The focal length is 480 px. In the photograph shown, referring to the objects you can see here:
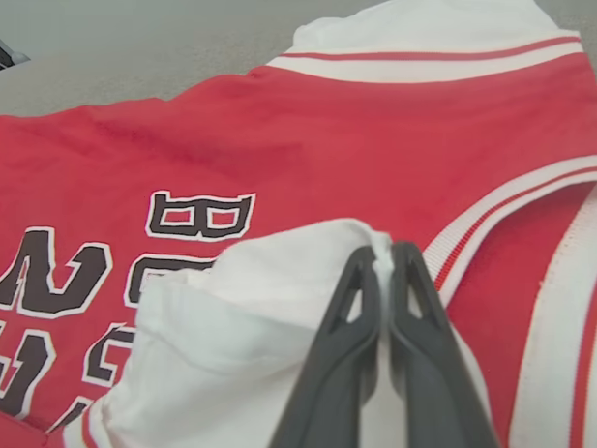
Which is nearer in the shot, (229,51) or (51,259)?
(51,259)

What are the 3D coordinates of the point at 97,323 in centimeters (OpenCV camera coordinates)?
(-8.2, 4.1, 21.3)

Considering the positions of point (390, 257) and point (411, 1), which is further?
point (411, 1)

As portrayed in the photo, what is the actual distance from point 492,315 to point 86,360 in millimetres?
157

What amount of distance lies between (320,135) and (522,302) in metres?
0.111

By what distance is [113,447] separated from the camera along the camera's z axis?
0.155 metres

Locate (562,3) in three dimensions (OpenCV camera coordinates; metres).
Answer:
(0.128, -0.109, 0.214)

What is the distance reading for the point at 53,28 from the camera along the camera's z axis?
91.9cm

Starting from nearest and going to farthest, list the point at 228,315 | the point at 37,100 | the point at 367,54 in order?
the point at 228,315 → the point at 367,54 → the point at 37,100

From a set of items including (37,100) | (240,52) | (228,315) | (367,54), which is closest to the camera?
(228,315)

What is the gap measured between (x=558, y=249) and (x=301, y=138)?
0.377ft

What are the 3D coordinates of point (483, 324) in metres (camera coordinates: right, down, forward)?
(0.054, 0.030, 0.134)

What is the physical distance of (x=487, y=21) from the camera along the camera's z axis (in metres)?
0.194

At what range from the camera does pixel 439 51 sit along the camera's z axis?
0.644 ft

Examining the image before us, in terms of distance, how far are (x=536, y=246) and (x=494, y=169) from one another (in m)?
0.033

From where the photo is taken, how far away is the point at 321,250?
0.123 m

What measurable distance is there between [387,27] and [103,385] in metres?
0.194

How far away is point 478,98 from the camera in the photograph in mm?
180

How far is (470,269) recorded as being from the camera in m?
0.145

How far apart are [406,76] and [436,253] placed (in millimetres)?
87

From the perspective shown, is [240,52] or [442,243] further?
[240,52]

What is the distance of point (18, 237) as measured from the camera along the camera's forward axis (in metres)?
0.280

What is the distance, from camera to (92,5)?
831mm
